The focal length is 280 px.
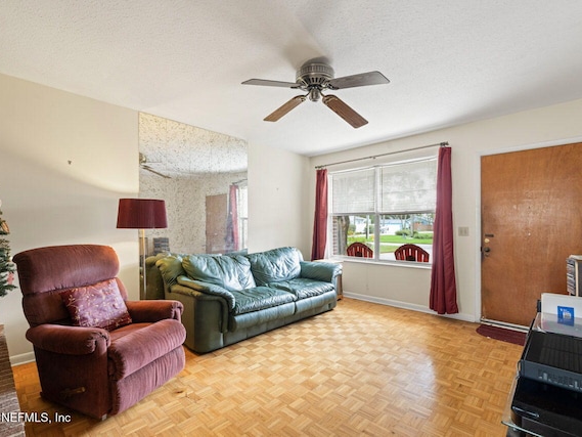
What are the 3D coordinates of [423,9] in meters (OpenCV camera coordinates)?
(0.78, -1.23, 1.68)

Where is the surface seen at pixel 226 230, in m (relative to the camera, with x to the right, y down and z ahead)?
(-0.90, 0.17, 3.94)

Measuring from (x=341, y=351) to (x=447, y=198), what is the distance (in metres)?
2.38

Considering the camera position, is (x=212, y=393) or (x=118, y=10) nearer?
(x=118, y=10)

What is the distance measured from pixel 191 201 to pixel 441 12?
3.00 meters

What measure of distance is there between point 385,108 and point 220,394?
123 inches

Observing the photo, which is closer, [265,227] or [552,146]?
[552,146]

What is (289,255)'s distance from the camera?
4.30m

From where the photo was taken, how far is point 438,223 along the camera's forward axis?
377 cm

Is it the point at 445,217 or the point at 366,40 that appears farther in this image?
the point at 445,217

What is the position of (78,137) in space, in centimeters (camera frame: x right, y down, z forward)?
(-211, -80, 279)

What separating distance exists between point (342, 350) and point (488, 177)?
273 centimetres

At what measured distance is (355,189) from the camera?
4.84 m

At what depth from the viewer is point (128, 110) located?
3.11 metres

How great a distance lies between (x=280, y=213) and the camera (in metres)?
4.90

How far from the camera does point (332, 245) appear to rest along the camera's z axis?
5.24 metres

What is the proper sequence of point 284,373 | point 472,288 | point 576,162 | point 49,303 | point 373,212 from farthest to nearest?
point 373,212, point 472,288, point 576,162, point 284,373, point 49,303

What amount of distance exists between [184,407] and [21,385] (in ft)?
4.45

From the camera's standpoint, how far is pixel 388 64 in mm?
2280

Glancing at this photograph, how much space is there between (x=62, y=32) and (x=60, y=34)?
0.11ft

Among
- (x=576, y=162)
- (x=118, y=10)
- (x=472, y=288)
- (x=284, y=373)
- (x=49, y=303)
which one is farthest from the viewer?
(x=472, y=288)

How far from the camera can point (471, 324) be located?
3490 millimetres

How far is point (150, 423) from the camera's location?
1761mm
